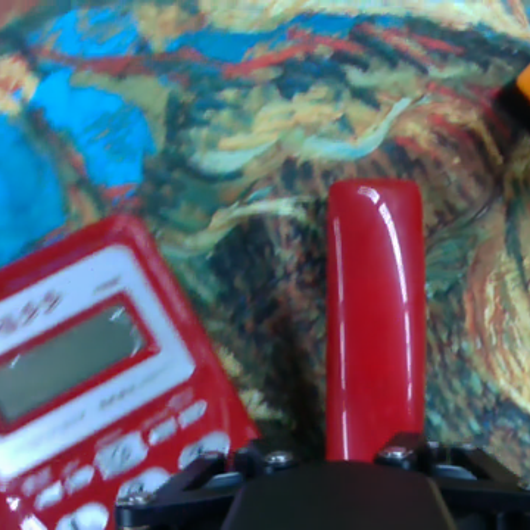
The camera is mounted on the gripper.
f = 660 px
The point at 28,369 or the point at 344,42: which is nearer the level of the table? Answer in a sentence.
The one that's lower is the point at 344,42.
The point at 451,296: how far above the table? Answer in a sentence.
Measured up from the table, the point at 451,296 is at 0.0 cm.
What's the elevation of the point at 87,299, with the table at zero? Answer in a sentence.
Relative to the table, the height of the point at 87,299 is 6.0 cm.
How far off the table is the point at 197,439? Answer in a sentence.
Measured up from the table, the point at 197,439 is at 4.2 cm.
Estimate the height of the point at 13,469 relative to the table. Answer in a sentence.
Relative to the table, the height of the point at 13,469 is 5.1 cm.
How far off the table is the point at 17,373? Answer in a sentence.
Relative to the table, the height of the point at 17,373 is 5.7 cm.
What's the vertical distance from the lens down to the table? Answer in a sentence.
The camera is 34.4 cm above the table.
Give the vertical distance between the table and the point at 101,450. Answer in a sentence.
The point at 101,450 is 4.8 cm above the table.
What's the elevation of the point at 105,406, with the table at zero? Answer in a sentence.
Relative to the table, the height of the point at 105,406 is 5.1 cm.
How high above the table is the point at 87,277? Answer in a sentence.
The point at 87,277 is 6.2 cm above the table.
